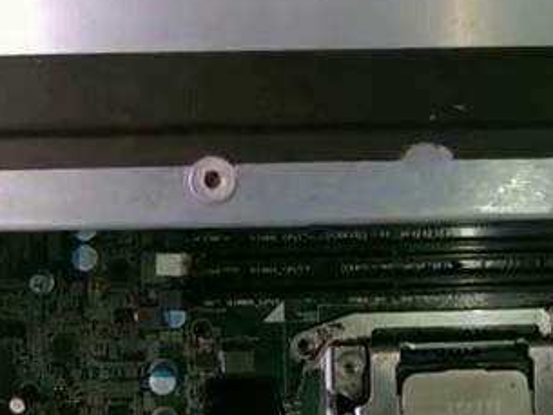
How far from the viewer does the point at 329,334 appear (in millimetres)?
232

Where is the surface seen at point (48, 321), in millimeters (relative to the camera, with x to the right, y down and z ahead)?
(-71, 35, 222)

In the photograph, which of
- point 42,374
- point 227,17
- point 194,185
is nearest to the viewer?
point 194,185

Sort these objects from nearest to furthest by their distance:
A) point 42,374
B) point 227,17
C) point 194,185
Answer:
point 194,185, point 42,374, point 227,17

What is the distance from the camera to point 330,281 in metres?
0.229

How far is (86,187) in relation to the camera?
0.074 m

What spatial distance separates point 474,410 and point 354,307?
46mm

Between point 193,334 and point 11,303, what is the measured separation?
0.187 ft

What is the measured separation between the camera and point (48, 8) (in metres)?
0.235

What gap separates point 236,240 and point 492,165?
15.1cm

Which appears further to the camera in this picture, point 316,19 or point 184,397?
point 316,19

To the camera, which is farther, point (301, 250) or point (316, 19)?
point (316, 19)

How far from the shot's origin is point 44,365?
223 millimetres

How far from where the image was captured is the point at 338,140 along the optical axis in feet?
0.253

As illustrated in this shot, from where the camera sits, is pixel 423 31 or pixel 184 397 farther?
pixel 423 31

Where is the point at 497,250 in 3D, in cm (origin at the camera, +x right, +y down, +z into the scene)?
(6.8, 1.3, 23.6)

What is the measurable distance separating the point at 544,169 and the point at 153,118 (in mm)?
42

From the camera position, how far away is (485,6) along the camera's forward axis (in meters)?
0.254

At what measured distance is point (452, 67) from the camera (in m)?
0.077

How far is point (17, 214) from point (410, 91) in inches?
1.70

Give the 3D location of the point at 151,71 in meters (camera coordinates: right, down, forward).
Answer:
(-0.013, -0.014, 0.073)

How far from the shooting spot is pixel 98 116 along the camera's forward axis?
0.239 feet
